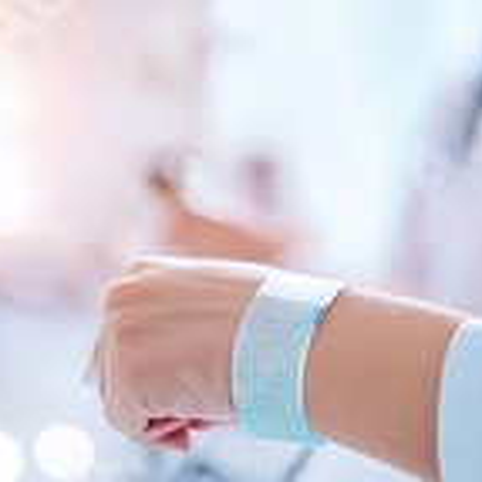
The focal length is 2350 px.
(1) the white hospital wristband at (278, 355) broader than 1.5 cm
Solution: Yes
